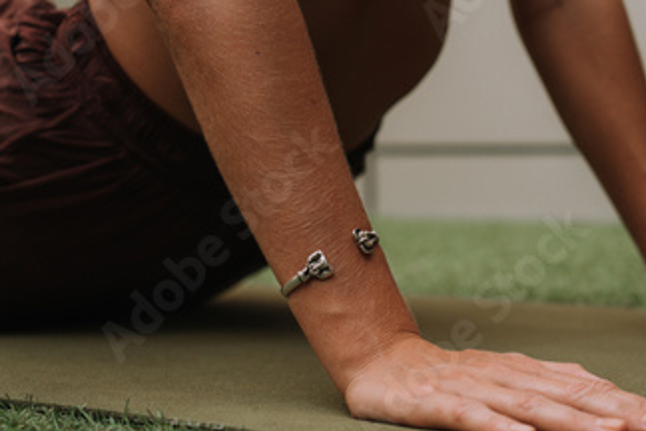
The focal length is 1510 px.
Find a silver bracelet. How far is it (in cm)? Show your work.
Pixel: (323, 264)
Edges: (282, 290), (375, 234)
Size in pixels = √((375 - 282)² + (290 - 234)²) = 109 px
Real size ≈ 5.6 cm
Depth = focal length · real size / size in pixels = 1510 · 5.6 / 109 = 77.6 cm
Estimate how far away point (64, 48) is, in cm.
98.7
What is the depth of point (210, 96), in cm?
78.4
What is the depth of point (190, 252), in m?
1.051
